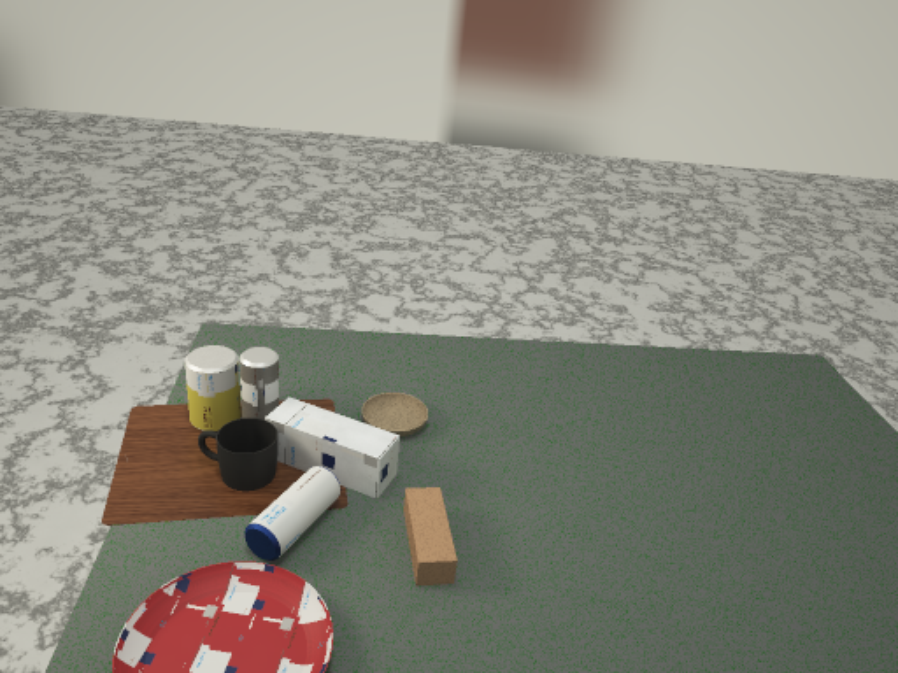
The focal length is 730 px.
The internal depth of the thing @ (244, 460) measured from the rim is 6.1cm.
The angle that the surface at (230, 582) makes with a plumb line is 57°.
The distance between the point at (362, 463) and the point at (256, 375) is 19.3cm.
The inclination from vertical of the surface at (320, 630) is 52°.
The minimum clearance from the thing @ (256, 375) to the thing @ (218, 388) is 1.3cm.
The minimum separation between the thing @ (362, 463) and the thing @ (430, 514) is 4.0cm.
